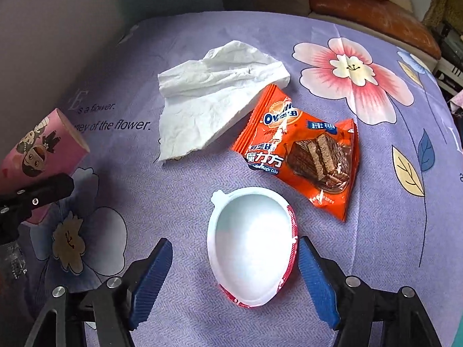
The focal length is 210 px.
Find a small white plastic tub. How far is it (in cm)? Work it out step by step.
Position in the image: (251, 247)
Endpoints: (207, 247), (296, 247)
Size in the image = 296 - 207 = 89 px
Real size: about 5.4 cm
Depth = focal length * real size / size in the image = 210 * 5.4 / 89 = 12.7 cm
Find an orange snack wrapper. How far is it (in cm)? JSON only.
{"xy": [302, 159], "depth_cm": 12.4}
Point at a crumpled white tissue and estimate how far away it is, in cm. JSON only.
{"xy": [217, 95], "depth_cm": 17.6}
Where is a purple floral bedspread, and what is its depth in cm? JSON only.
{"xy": [204, 342], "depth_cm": 11.7}
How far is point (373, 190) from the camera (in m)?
0.143
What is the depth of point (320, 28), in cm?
23.9
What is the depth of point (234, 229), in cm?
12.8
